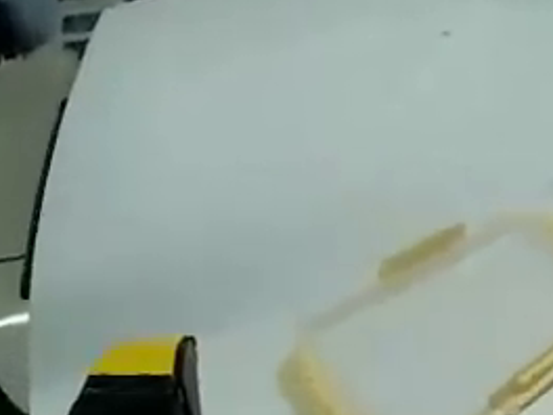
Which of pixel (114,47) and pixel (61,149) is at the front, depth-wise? pixel (61,149)
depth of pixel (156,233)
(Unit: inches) about 13.4 inches
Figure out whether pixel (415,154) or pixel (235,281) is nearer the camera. pixel (235,281)
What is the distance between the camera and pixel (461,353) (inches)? about 8.5 inches
